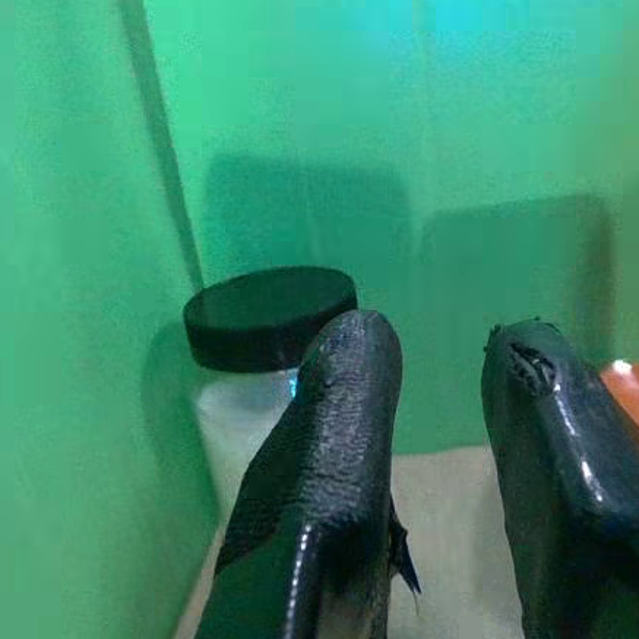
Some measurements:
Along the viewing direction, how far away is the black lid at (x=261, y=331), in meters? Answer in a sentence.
In camera coordinates, the black lid at (x=261, y=331) has a depth of 0.33 m.
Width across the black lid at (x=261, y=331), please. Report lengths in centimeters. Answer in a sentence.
Side to side, the width of the black lid at (x=261, y=331) is about 10 cm.
